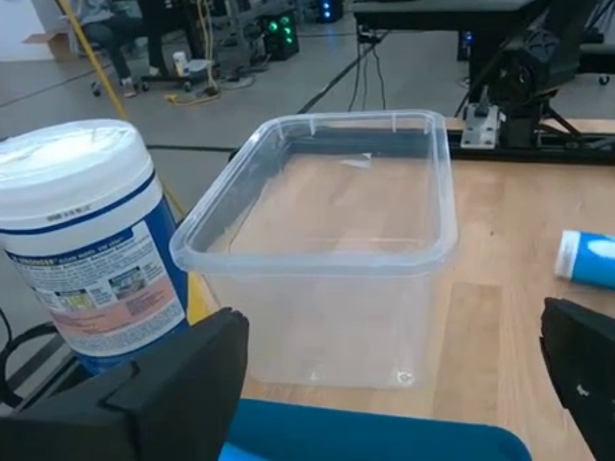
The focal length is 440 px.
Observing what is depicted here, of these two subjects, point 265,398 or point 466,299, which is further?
point 466,299

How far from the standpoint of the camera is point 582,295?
0.40 m

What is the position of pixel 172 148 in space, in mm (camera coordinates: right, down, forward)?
(-879, -541, 2980)

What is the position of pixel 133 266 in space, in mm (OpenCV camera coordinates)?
(-117, 25, 307)

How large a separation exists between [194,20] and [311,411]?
4612 mm

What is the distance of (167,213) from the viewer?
33.1 centimetres

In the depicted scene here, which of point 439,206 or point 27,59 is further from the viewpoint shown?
point 27,59

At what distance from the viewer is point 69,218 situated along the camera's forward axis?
275 millimetres

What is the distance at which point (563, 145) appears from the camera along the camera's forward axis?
614 millimetres

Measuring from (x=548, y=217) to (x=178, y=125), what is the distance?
334.6 centimetres

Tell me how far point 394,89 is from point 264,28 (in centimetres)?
197.5

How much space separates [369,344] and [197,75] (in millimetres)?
4413

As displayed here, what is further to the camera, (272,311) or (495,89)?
(495,89)

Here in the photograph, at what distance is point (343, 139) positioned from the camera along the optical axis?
460 millimetres

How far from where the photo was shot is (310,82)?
3.93 meters

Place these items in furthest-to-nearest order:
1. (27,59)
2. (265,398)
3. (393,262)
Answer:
(27,59)
(265,398)
(393,262)

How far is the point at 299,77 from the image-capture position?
4.15 metres

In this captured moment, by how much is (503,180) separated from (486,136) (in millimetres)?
100

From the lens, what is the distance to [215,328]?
91 mm

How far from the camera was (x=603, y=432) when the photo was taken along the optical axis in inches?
3.01

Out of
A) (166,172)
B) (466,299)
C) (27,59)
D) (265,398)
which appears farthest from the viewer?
(27,59)

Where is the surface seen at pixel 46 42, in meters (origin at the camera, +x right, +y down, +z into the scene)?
(-3.023, -2.194, 5.387)

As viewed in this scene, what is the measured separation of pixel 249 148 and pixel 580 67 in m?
0.83
